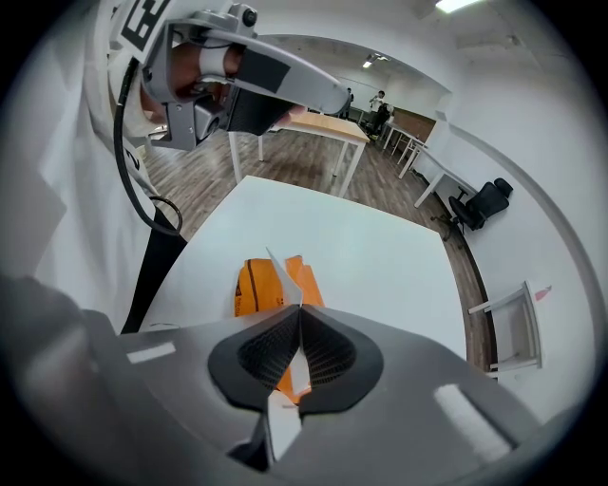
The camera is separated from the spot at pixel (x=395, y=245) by 290 millimeters.
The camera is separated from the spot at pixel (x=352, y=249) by 268 millimeters.
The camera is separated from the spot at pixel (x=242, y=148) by 2032 millimeters.
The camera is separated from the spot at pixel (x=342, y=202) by 346 millimeters.
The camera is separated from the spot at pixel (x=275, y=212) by 294 millimeters.
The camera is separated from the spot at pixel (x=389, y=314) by 200 millimeters.
